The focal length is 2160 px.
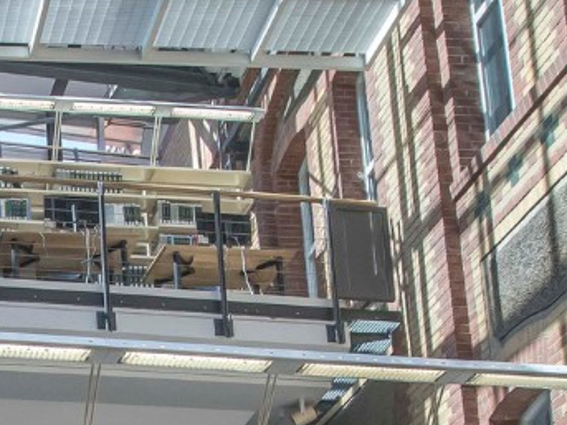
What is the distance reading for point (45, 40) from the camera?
12889 mm

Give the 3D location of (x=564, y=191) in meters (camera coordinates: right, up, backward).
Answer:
(1.40, 0.11, -11.47)

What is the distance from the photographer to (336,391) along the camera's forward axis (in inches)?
533

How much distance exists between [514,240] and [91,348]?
3784mm

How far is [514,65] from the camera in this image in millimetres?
12509

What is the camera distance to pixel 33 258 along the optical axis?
45.2 ft

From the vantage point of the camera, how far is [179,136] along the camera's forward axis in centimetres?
2185

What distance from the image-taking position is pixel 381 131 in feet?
48.1

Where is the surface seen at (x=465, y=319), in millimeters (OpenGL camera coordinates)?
(1028, -626, -13030)

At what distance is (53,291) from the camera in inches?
493

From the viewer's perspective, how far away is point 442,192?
13.2m

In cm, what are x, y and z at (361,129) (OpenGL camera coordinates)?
(51, 57, -1532)

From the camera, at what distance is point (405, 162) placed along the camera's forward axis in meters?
14.0
